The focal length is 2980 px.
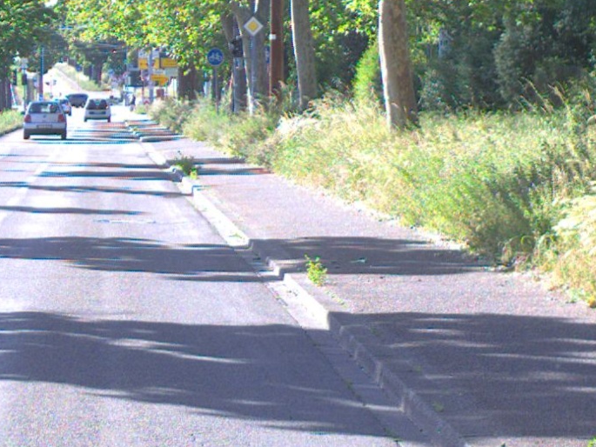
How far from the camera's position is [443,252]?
2557cm

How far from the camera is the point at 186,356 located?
57.1 feet

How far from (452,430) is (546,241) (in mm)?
10395

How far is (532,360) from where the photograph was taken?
15.8m

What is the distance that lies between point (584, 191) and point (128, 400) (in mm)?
8421

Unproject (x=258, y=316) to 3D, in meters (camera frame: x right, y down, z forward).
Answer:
(-0.27, 0.63, 20.17)

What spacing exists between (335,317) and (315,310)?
2.53 ft

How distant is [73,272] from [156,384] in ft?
29.2

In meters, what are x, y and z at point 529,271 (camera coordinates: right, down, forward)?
(1.75, 0.36, 22.73)

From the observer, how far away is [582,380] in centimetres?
1471

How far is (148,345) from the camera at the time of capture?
58.9 feet

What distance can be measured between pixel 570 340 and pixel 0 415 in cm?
410

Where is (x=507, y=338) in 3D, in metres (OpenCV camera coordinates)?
(1.20, 0.65, 17.18)

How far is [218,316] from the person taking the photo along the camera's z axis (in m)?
20.2

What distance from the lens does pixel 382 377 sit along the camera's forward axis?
16.3 metres

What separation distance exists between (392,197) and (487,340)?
1764 centimetres

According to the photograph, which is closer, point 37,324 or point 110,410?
point 110,410

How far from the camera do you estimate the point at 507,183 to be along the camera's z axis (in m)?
27.0

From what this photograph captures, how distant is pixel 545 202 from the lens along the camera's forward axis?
76.5 feet
